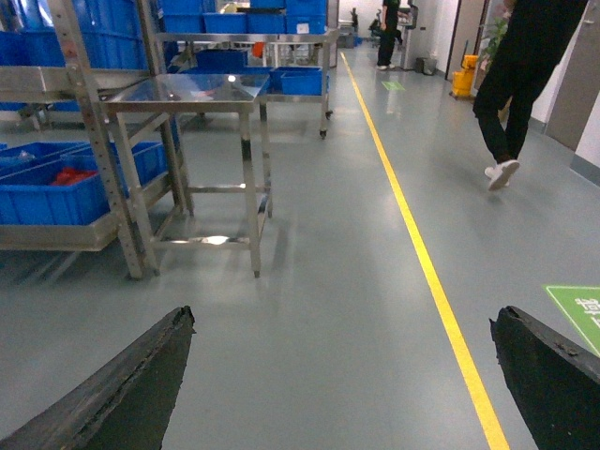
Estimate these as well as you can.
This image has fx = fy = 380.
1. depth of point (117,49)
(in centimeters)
161.9 cm, roughly.
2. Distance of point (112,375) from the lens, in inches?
2.8 in.
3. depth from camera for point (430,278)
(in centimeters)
Roughly 170.6 cm from the viewpoint.
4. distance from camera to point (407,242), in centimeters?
Around 197.3 cm.
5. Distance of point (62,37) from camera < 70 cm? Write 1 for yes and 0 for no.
0
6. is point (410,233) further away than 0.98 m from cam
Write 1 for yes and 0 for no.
1
